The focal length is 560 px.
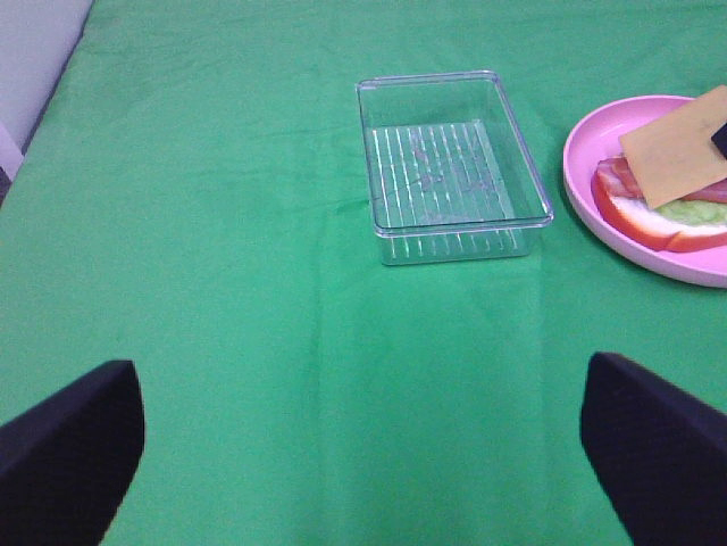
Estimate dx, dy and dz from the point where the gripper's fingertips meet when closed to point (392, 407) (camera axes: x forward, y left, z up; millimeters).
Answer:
(251, -21, -74)

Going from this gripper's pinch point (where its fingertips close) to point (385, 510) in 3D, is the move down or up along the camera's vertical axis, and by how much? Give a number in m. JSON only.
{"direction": "down", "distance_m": 0.123}

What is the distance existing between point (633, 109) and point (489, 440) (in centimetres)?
34.7

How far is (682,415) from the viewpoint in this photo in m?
0.091

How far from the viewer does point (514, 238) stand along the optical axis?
44.2 centimetres

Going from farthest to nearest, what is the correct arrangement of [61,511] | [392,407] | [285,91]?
1. [285,91]
2. [392,407]
3. [61,511]

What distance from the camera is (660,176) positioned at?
46.0 centimetres

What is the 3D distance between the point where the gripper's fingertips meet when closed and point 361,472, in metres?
0.250

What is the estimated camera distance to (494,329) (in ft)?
1.341

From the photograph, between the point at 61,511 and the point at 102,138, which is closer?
the point at 61,511

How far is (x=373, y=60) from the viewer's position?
2.058ft

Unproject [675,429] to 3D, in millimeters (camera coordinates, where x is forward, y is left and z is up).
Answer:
(91, -50, -29)

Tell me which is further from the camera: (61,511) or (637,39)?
(637,39)

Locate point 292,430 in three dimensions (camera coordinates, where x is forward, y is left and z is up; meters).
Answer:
(0.364, 0.044, -0.118)

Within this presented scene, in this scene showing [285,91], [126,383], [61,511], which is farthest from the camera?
[285,91]

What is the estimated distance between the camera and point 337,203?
490mm

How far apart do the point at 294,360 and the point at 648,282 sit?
27.4 centimetres

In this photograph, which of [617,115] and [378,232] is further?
[617,115]

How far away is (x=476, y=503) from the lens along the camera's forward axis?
0.335m

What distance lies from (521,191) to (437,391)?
18.5cm

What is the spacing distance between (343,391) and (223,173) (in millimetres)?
243

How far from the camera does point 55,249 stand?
0.462 meters

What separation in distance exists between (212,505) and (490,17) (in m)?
0.601

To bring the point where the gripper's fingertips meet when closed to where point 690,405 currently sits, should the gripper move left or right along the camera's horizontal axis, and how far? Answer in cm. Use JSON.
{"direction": "right", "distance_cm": 5.5}

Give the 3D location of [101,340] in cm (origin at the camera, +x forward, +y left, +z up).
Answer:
(40.8, 18.7, -6.7)

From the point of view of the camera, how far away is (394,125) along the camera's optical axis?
55.5cm

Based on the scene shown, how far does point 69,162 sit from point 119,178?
5.6 centimetres
